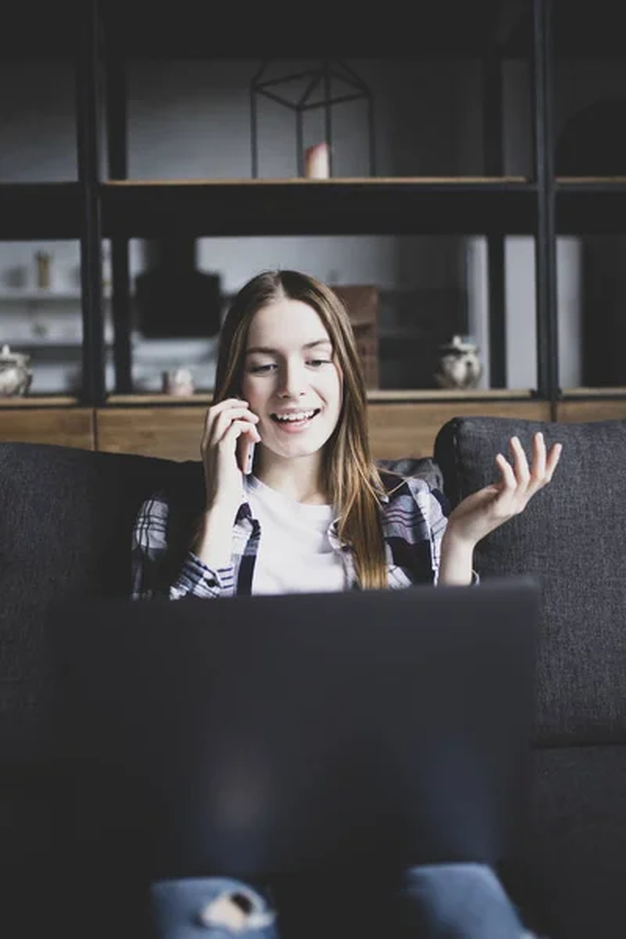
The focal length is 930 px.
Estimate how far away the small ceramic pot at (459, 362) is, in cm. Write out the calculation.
Edge pixels: (459, 335), (459, 390)
Actual span ≈ 15.5 cm
Apparent span = 390 − 335 = 55 px
Depth = focal length × actual span / apparent span = 930 × 15.5 / 55 = 262.1 cm
